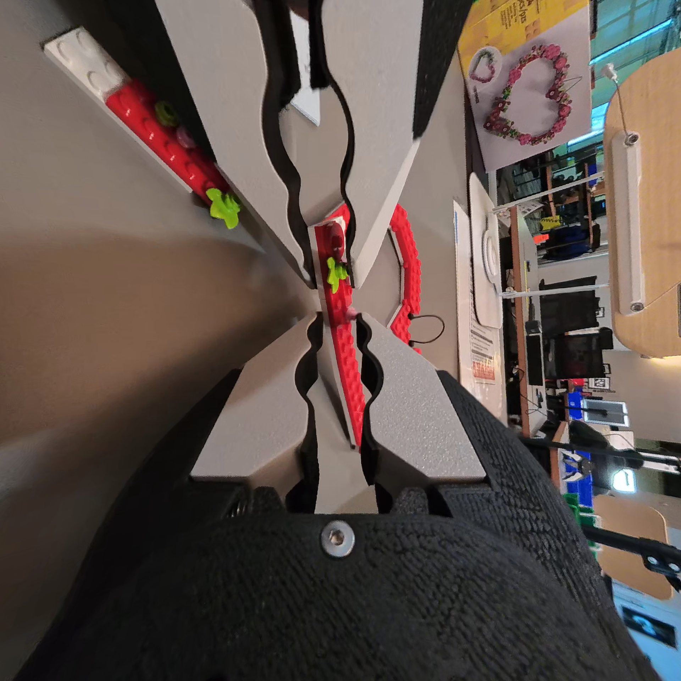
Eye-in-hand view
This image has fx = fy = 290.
Query: Tell me the distance from the viewpoint to pixel <487, 444>.
[a] 15.4 cm [b] 7.1 cm
Result: [b] 7.1 cm
Query: Taking 84 cm as the threshold, is pixel <490, 252> beyond it from the camera?
[a] No [b] Yes
Result: [a] No
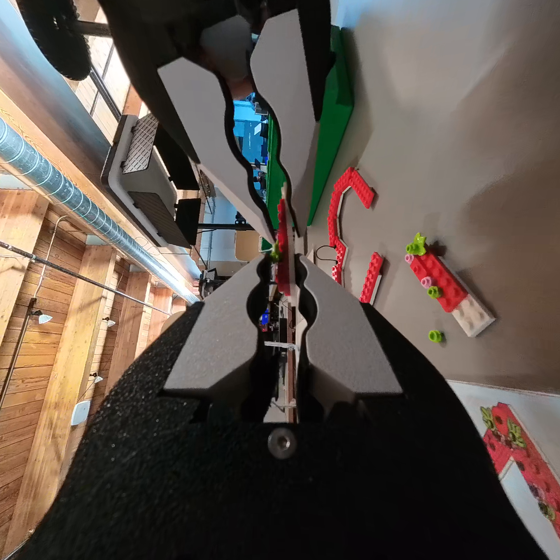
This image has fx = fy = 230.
Query: Tell me the distance from the viewpoint to pixel <524, 176>.
[a] 10.2 cm [b] 14.9 cm [c] 7.0 cm
Result: [a] 10.2 cm
Query: Taking 20 cm as the threshold, is pixel <498, 368> beyond it from the camera?
[a] No [b] Yes
Result: [a] No
